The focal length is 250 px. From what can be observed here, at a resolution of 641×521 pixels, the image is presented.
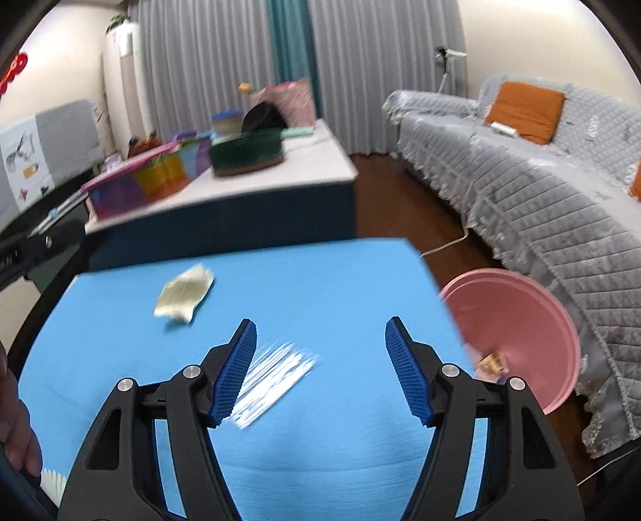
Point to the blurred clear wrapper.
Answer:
[275,381]

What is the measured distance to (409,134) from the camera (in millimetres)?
1247

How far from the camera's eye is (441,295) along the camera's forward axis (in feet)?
0.99

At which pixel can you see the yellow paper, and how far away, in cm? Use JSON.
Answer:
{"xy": [184, 297], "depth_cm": 26.8}

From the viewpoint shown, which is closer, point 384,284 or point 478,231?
point 384,284

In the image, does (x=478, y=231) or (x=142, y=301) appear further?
(x=478, y=231)

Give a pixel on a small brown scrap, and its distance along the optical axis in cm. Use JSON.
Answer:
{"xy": [493, 363], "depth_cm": 34.0}

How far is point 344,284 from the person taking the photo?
0.29 meters

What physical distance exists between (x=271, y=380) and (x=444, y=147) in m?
1.08

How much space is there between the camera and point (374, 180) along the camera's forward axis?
1.48m

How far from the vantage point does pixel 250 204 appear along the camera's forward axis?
0.32m

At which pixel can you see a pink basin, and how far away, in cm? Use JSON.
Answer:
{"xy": [517, 321], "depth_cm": 31.6}

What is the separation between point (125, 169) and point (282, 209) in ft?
0.92

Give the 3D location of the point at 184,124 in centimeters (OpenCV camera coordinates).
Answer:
(-121.1, -124.2, 169.9)

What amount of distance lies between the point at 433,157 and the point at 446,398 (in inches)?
47.52

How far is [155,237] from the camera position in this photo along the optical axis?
0.34 m

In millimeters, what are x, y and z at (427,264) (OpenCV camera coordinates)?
(364, 6, 782)

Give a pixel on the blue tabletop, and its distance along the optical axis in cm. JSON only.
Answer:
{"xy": [341, 277], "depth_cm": 30.4}

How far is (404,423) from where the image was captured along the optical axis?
15.7 cm

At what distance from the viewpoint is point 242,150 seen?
355 mm

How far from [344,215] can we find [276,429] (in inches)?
10.87

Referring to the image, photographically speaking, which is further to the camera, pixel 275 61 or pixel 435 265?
pixel 275 61
